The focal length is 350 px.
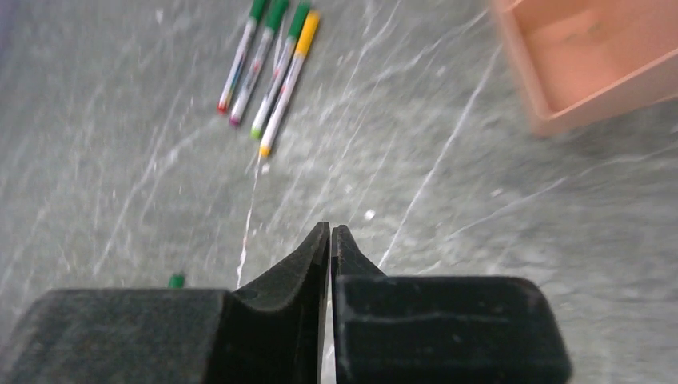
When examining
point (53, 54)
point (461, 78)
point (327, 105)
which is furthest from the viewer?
point (53, 54)

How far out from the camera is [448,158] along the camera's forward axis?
0.271m

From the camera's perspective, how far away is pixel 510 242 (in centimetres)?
24.6

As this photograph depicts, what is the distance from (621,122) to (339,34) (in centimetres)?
23.6

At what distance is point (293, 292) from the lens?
0.077 meters

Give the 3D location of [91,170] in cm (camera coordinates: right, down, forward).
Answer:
(-31.0, -2.5, 41.9)

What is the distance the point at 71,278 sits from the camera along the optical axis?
0.402 m

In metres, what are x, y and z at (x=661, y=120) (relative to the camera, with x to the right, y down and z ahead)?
(0.208, -0.046, 0.226)

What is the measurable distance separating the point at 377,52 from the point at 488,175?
14.5cm

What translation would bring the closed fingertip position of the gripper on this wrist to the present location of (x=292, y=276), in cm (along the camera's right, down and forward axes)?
(-0.8, 0.3, -6.0)

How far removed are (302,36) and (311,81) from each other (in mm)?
43

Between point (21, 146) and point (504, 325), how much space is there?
2.144 feet

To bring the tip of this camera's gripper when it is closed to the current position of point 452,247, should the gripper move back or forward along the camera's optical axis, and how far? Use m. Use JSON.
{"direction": "forward", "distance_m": 0.110}

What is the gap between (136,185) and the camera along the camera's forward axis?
38.8cm

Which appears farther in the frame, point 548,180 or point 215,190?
point 215,190

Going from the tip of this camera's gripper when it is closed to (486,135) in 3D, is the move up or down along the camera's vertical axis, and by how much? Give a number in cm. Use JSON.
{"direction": "up", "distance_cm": 6.0}

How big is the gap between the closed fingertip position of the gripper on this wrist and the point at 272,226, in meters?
0.179

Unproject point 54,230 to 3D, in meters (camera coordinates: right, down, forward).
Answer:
(-0.362, 0.049, 0.427)

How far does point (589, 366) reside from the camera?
8.60 inches

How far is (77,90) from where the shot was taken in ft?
1.492

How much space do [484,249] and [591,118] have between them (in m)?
0.112

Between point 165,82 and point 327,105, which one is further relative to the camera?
point 165,82

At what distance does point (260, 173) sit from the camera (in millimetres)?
331

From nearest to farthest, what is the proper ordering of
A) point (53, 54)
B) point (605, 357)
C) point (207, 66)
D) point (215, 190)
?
point (605, 357)
point (215, 190)
point (207, 66)
point (53, 54)

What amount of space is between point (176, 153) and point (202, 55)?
0.112 metres

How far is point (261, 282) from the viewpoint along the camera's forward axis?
87mm

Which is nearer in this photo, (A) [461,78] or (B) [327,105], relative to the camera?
(A) [461,78]
